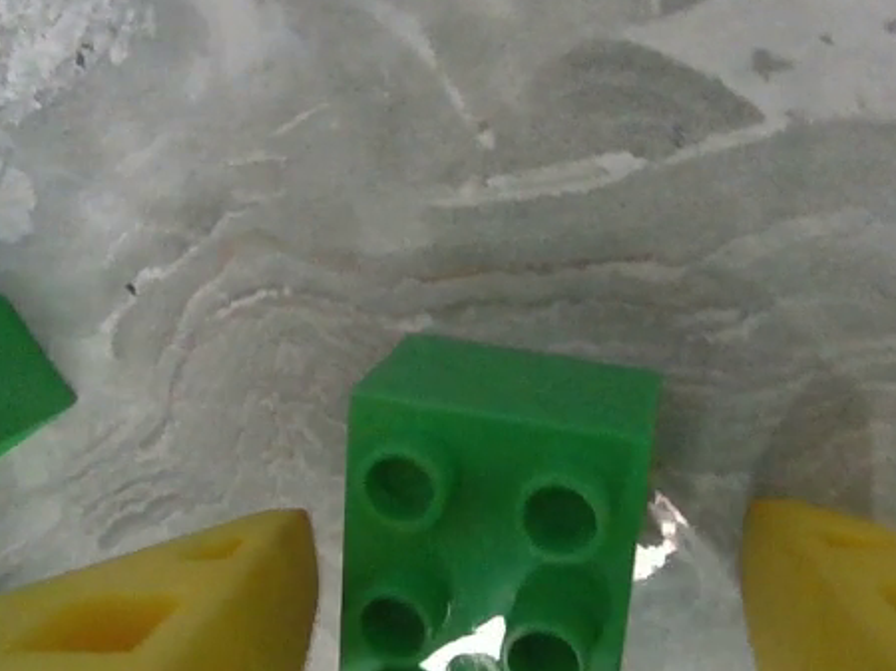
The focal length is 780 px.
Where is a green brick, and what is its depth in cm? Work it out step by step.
Pixel: (492, 548)
Edge pixels: (345, 528), (633, 549)
Size in the image = sqrt((633 - 345)**2 + (549 - 528)**2) = 289 px
Actual size ~ 3.0 cm
Depth = focal length * actual size / size in the image = 780 * 3.0 / 289 = 8.1 cm
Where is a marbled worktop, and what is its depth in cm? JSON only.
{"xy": [681, 70], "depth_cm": 8.6}
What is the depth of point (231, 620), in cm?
7.0
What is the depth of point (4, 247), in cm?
10.8
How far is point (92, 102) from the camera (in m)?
0.101
